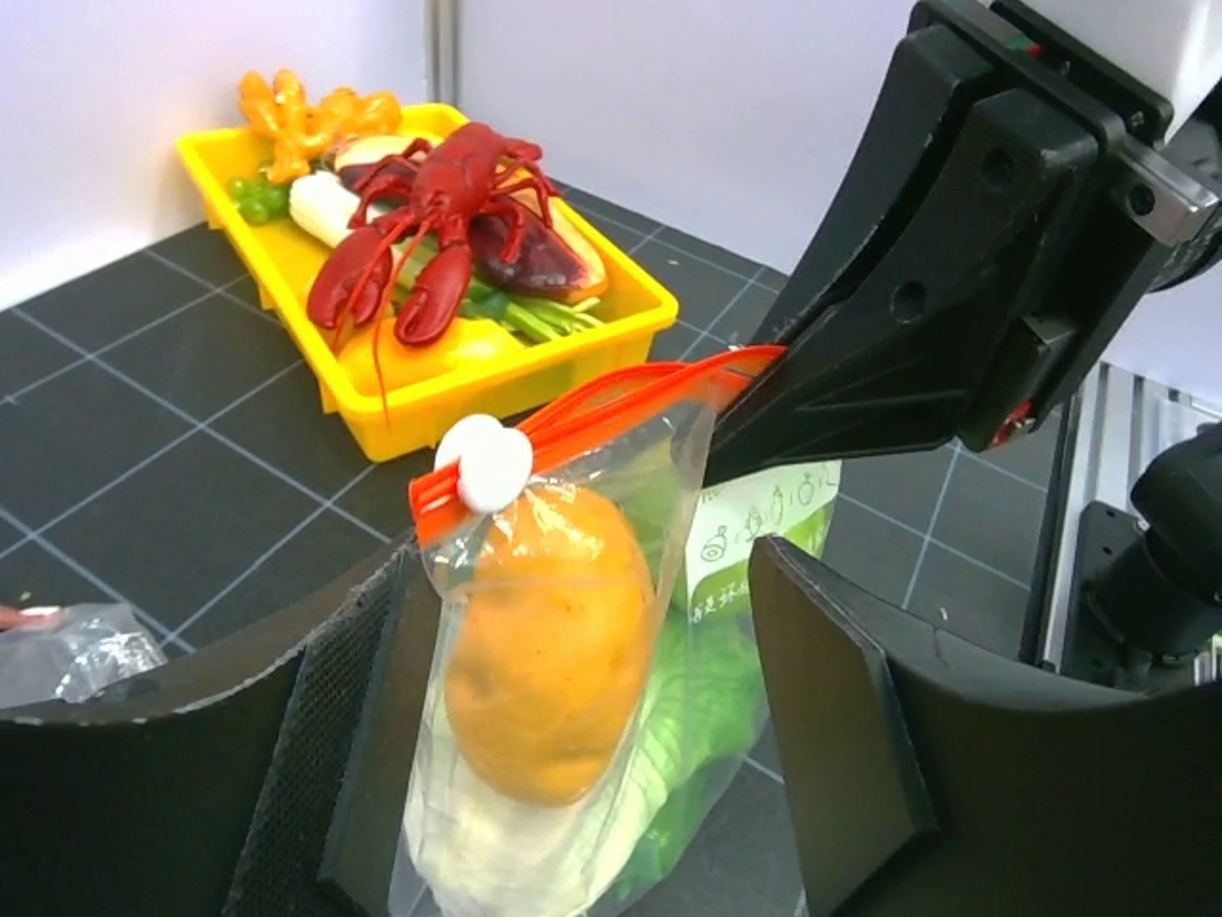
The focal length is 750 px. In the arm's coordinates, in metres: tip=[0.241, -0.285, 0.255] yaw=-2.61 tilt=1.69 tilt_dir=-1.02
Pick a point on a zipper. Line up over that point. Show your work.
Zipper: pixel (592, 415)
Where the gripper would land: (575, 675)
Error right in the picture ≈ -0.001 m
Error up in the picture ≈ 0.033 m
Picture right, in the arm's axes = (cos(yaw), sin(yaw)) = (cos(-2.61), sin(-2.61)) = (-0.862, -0.507)
Picture up, in the arm's axes = (-sin(yaw), cos(yaw)) = (0.507, -0.862)
Move = error right · picture right + error up · picture up = -0.001 · (-0.862, -0.507) + 0.033 · (0.507, -0.862) = (0.018, -0.028) m
Target = tip + move = (0.241, -0.285) + (0.018, -0.028) = (0.259, -0.313) m
Length of the move = √(0.018² + (-0.028)²) = 0.033 m
Lined up before the move (within 0.02 m)? 0.033 ≥ 0.02, so no
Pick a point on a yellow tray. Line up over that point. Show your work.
Yellow tray: pixel (506, 390)
Where the gripper would land: (575, 675)
Error right in the picture ≈ -0.040 m
Error up in the picture ≈ 0.289 m
Picture right, in the arm's axes = (cos(yaw), sin(yaw)) = (cos(-2.61), sin(-2.61)) = (-0.862, -0.507)
Picture up, in the arm's axes = (-sin(yaw), cos(yaw)) = (0.507, -0.862)
Move = error right · picture right + error up · picture up = -0.040 · (-0.862, -0.507) + 0.289 · (0.507, -0.862) = (0.181, -0.229) m
Target = tip + move = (0.241, -0.285) + (0.181, -0.229) = (0.422, -0.514) m
Length of the move = √(0.181² + (-0.229)²) = 0.292 m
Lined up before the move (within 0.02 m)? 0.292 ≥ 0.02, so no
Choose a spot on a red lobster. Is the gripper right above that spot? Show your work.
Red lobster: pixel (464, 176)
Where the gripper would land: (575, 675)
Error right in the picture ≈ -0.084 m
Error up in the picture ≈ 0.427 m
Picture right, in the arm's axes = (cos(yaw), sin(yaw)) = (cos(-2.61), sin(-2.61)) = (-0.862, -0.507)
Picture up, in the arm's axes = (-sin(yaw), cos(yaw)) = (0.507, -0.862)
Move = error right · picture right + error up · picture up = -0.084 · (-0.862, -0.507) + 0.427 · (0.507, -0.862) = (0.289, -0.325) m
Target = tip + move = (0.241, -0.285) + (0.289, -0.325) = (0.530, -0.610) m
Length of the move = √(0.289² + (-0.325)²) = 0.435 m
Lined up (within 0.02 m)? 0.435 ≥ 0.02, so no
